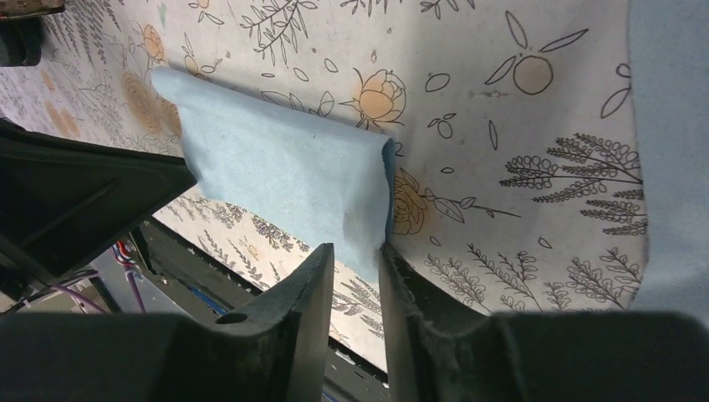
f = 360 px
> gripper axis vs the light blue cloth at pixel <279, 161>: inside 0.77 inches?
nope
> How far must the jaws travel forward to reach the level of the light blue cloth at pixel <279, 161>?
~1.5 inches
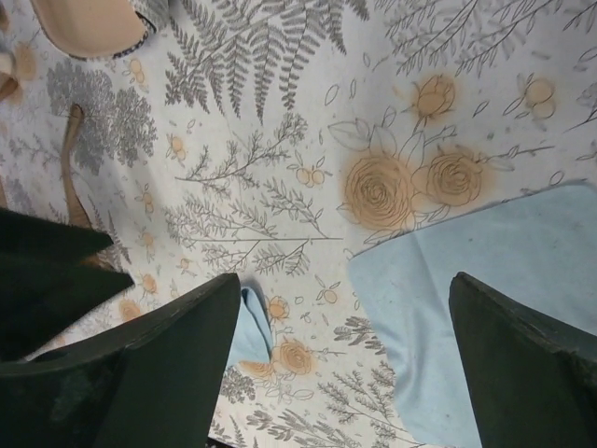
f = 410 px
> How far must the jaws travel forward to reach the level of the light-blue cloth at pixel <532, 245>?
~1.3 inches
